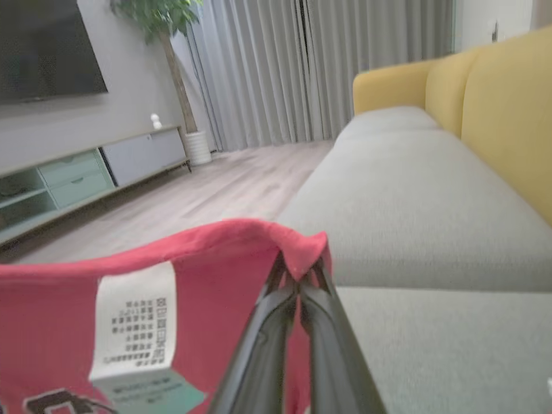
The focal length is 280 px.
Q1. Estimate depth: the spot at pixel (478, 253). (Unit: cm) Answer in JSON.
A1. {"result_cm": 41.4}

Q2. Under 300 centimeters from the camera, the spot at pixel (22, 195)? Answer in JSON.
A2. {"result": true}

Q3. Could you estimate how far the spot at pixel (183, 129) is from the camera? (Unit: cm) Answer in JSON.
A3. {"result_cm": 348.7}

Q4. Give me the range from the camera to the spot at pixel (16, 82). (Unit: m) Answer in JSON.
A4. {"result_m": 1.939}

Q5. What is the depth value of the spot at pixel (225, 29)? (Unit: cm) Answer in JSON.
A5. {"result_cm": 353.7}

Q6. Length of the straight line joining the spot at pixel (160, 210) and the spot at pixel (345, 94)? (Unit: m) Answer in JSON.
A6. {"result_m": 2.442}

